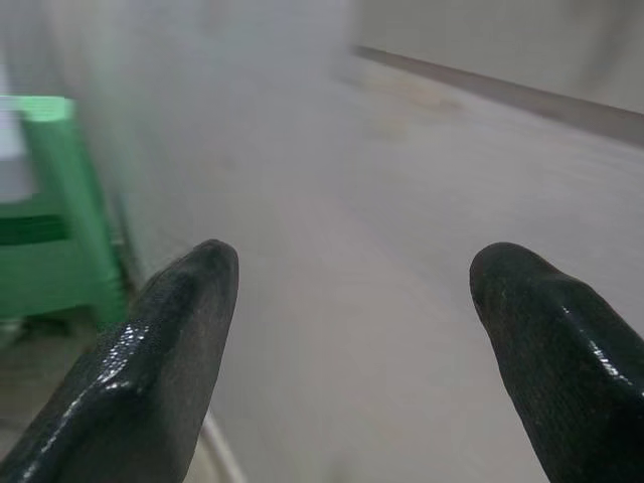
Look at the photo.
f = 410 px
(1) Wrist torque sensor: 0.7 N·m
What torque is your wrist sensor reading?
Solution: 0.7 N·m
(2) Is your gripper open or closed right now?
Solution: Open
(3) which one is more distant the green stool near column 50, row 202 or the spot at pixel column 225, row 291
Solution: The green stool near column 50, row 202.
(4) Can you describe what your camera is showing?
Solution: Two gripper fingers are spread apart in front of a blurry, pale wall, with part of a plastic stool at the left edge.
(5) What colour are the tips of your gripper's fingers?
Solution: Black
